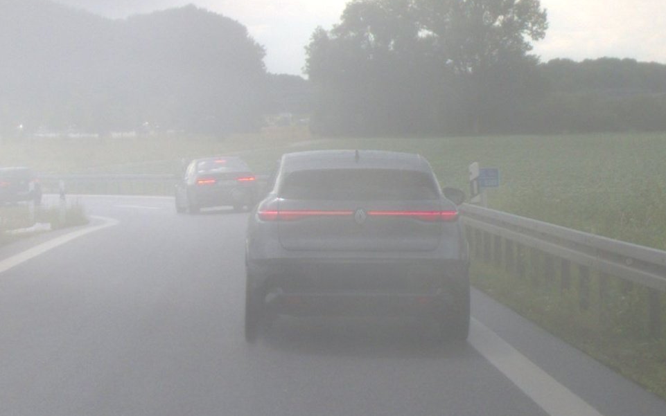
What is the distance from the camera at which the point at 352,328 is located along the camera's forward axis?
683 inches

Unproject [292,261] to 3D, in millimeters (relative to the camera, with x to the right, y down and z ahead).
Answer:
(-292, 392, 17374)

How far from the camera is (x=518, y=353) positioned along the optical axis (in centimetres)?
1751

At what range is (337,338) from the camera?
56.9 ft

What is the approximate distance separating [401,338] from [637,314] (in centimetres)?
315

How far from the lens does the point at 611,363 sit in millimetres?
17116

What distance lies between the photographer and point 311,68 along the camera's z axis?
56.9 ft

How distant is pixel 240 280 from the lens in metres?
17.3

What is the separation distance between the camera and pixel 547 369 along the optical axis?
16775mm

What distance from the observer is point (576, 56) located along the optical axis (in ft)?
130

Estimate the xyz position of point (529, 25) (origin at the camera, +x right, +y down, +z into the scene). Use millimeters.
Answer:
(3292, -3025, 39724)

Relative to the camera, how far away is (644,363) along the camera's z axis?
56.5 feet

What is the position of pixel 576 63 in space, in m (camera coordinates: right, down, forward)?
(4.08, -2.41, 39.81)

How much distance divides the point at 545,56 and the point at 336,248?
23.0 metres

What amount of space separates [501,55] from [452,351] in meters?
22.9

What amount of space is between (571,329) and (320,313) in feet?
11.0
